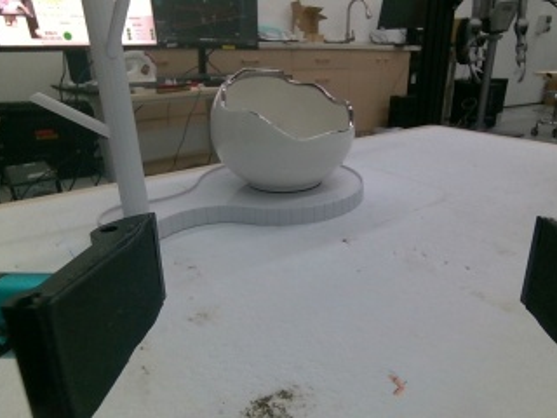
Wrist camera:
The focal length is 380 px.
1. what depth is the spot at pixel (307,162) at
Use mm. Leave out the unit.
320
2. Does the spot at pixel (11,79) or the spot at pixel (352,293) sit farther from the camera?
spot at pixel (11,79)
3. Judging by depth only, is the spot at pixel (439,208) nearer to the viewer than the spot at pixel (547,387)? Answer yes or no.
No
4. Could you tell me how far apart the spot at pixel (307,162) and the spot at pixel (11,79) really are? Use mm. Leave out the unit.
2747
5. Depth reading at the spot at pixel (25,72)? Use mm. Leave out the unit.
2401
